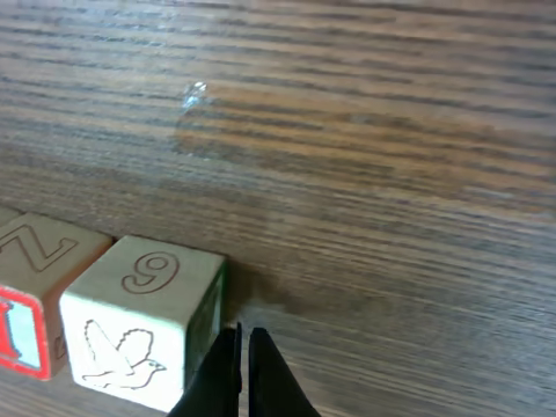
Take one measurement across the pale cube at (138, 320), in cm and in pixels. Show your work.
True size ≈ 3.9 cm
Opposite edges: (114, 395), (163, 243)
Apparent size = √((163 - 114)² + (395 - 243)²) = 160 px
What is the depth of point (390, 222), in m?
0.086
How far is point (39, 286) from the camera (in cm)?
8.6
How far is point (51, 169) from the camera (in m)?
0.105
